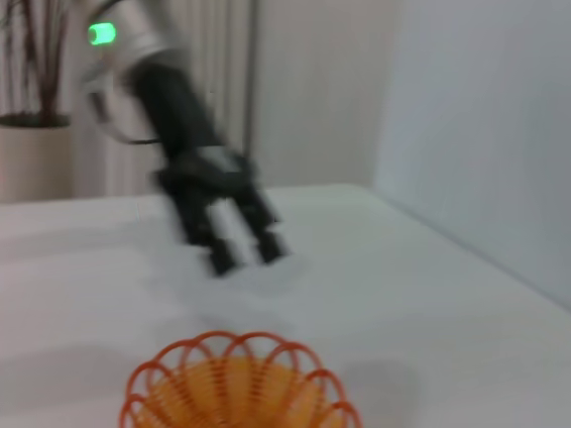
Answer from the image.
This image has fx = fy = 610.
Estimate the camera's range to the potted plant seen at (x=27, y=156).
223.0 centimetres.

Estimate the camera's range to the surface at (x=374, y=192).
89.0 centimetres.

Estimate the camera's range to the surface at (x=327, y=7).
126.0 centimetres.

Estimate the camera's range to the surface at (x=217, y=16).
160.5 centimetres.

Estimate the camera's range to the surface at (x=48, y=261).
60.6 centimetres.

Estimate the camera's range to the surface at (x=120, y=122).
168.0 centimetres.

